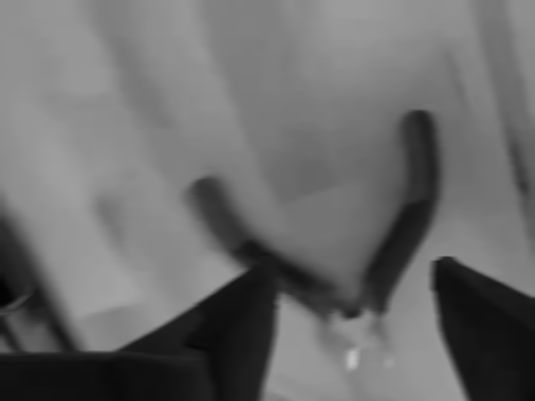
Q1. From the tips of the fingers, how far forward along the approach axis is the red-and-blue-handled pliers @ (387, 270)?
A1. 3 cm

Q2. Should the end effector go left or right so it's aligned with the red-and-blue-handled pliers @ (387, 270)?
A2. Right

